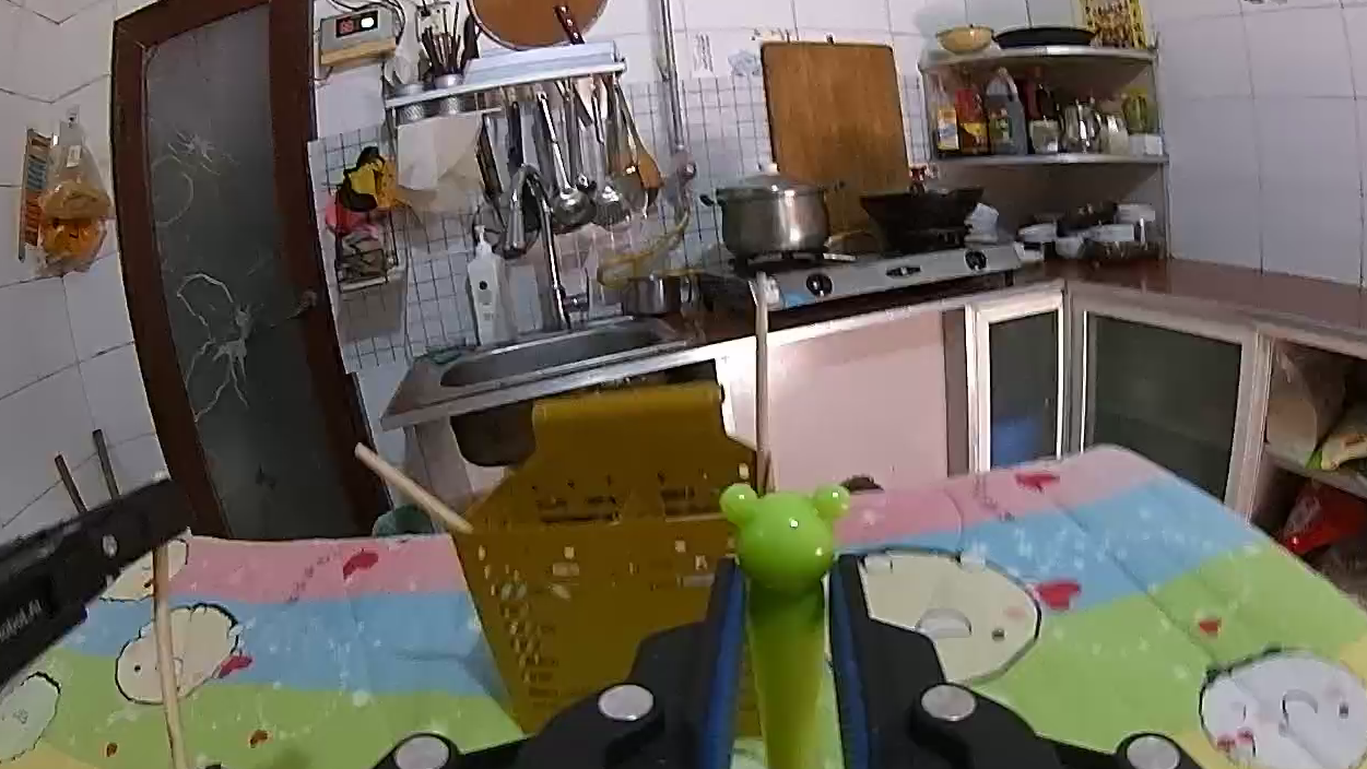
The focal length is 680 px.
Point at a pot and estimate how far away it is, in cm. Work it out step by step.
Position in the image: (770, 216)
Opposite edges: (720, 220), (828, 209)
Span in the image = √((828 - 720)² + (220 - 209)²) = 109 px
True span ≈ 23.9 cm
Distance from the camera = focal length · true span / span in the image = 680 · 23.9 / 109 = 149.1 cm
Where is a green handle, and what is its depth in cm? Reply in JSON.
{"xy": [782, 528], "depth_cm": 11.3}
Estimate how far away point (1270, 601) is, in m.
0.305
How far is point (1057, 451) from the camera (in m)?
1.689
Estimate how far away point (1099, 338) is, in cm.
151.2
